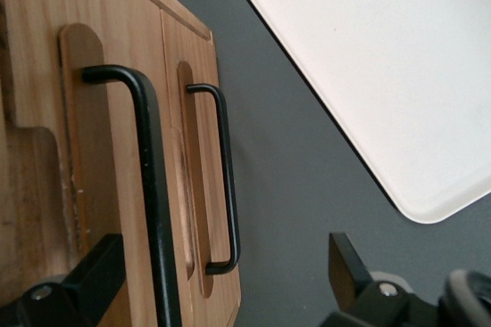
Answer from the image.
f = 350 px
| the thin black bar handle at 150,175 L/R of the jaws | left |
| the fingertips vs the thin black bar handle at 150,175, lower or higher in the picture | lower |
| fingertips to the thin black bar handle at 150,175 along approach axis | 0.5 centimeters |
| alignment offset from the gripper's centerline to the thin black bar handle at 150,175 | 3.4 centimeters left and 2.8 centimeters up |
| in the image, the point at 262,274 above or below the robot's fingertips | below |
